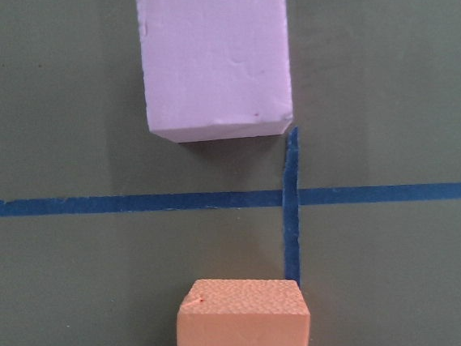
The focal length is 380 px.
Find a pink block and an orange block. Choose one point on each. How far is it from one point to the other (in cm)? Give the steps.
Pink block: at (215, 62), depth ≈ 15.9 cm
Orange block: at (243, 330), depth ≈ 16.2 cm
Difference across the image ≈ 11.4 cm
Depth difference = 16.2 − 15.9 = 0.3 cm
Total distance = √(difference across the image² + depth difference²) = √(11.4² + 0.3²) = 11.4 cm
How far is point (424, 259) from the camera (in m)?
0.224
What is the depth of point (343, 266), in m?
0.223
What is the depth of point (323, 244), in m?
0.222
